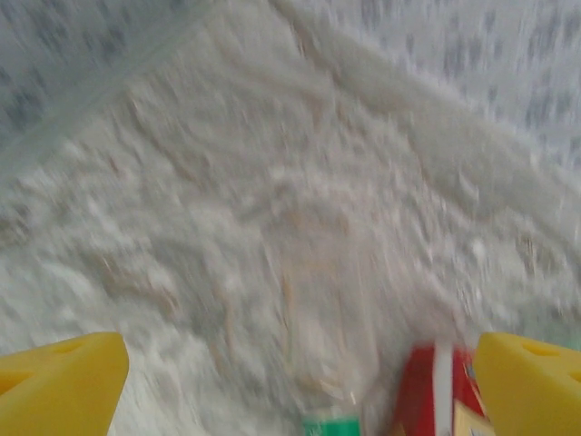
range to point (56, 382) = 69 millimeters.
closer to camera (point (412, 105) vs point (280, 263)) = Point (280, 263).
nearest pick (point (158, 298), point (262, 51)) = Point (158, 298).
viewer distance to point (530, 208) = 383 millimeters.
depth reading for point (544, 146) = 431 millimeters.
point (262, 51) / point (530, 208) distance = 336 millimeters.
